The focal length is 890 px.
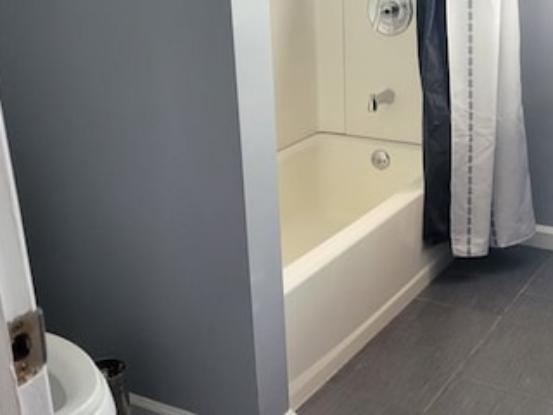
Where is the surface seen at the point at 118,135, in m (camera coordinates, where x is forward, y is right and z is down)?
(1.97, -0.34, -0.16)

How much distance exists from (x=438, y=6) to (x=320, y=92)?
787 millimetres

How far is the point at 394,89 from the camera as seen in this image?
316 cm

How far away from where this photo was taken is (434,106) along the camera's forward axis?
8.99 ft

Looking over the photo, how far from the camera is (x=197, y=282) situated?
199 cm

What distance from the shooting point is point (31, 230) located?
2234mm

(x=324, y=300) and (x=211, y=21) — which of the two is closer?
(x=211, y=21)

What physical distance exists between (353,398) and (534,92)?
1.32 metres

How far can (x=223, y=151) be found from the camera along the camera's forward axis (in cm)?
183

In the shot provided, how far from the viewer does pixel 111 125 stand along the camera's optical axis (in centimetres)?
197

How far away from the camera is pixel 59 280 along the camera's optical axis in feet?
7.35

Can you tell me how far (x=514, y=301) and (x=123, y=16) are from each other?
157 cm

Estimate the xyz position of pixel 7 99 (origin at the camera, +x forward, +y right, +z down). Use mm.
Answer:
(2117, -616, -248)

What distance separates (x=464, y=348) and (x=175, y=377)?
87cm

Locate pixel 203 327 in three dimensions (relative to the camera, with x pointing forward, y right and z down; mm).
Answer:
(2031, -165, 271)

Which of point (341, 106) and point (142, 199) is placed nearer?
point (142, 199)

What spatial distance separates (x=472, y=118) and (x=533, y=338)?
687mm

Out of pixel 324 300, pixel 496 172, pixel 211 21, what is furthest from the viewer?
pixel 496 172

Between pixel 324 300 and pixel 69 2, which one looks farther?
pixel 324 300

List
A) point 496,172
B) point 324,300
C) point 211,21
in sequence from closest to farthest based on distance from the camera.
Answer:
point 211,21 → point 324,300 → point 496,172

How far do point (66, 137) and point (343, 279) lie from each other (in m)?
0.82

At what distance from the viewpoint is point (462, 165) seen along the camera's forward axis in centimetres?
275

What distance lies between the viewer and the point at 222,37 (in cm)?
173
